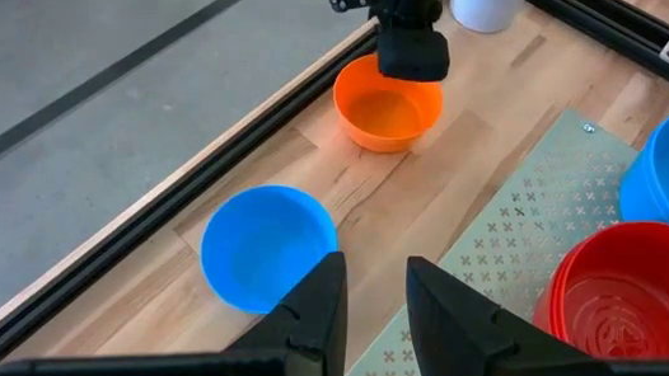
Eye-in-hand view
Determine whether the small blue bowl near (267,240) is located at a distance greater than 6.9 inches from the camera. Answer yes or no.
yes
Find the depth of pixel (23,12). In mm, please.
1786 millimeters
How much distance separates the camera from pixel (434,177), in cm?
45.4 centimeters
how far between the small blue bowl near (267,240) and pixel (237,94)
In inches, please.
51.1 inches
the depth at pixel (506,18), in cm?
54.7 centimeters
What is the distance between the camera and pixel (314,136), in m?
0.476 meters
